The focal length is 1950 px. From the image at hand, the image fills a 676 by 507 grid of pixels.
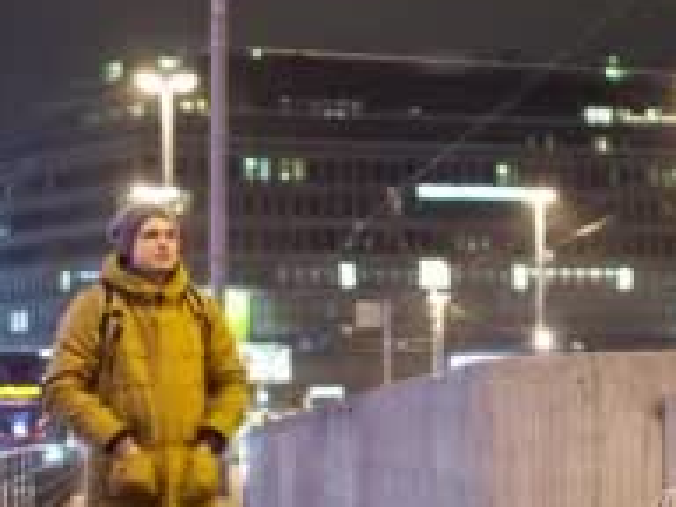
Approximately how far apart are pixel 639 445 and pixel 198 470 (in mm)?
1881

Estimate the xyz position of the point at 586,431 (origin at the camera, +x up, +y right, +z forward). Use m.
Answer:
(-0.75, 1.04, 8.18)

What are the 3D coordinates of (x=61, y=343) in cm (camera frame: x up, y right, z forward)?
(-34, -103, 757)

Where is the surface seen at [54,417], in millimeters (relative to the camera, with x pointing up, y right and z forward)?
(-649, -1107, 7896)

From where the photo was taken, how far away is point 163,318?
7658 mm

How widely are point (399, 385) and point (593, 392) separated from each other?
282 centimetres

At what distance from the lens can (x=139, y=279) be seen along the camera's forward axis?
7.70m

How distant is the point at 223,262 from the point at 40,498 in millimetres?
4879

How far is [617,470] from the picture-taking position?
26.7 ft

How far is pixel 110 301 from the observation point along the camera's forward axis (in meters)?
7.67

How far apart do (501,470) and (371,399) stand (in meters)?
4.16

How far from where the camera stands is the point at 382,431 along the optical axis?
12.1 meters

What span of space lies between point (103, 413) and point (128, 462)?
0.20m

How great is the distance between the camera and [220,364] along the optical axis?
7771 mm

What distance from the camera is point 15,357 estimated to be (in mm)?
60472

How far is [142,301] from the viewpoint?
25.2ft

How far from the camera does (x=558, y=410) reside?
822cm
